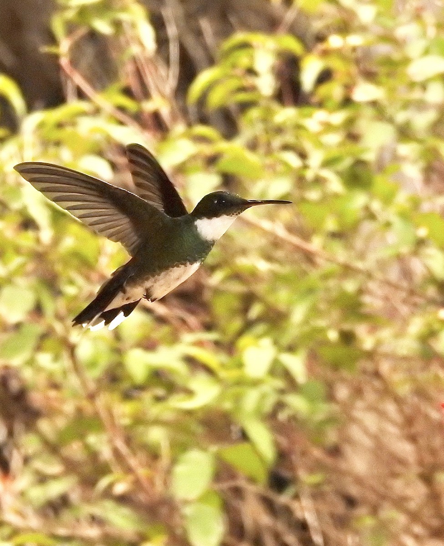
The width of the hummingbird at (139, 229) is 9.0 cm.
